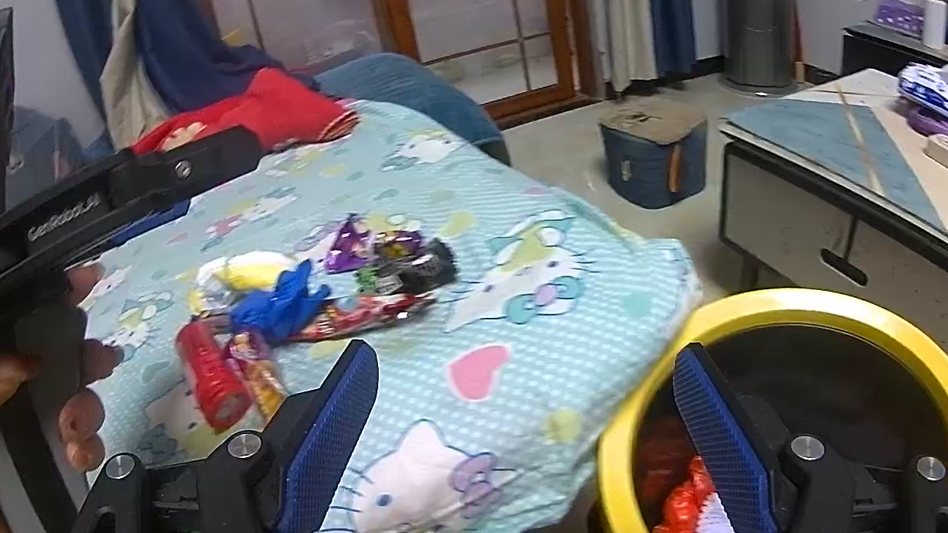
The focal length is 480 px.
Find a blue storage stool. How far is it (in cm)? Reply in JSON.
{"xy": [652, 138], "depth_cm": 127.6}
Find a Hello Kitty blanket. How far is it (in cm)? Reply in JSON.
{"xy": [501, 385], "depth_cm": 23.8}
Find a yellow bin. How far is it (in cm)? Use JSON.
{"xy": [759, 309], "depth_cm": 33.0}
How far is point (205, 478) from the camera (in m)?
0.06
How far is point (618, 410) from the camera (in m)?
0.28
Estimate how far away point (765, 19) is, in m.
1.90
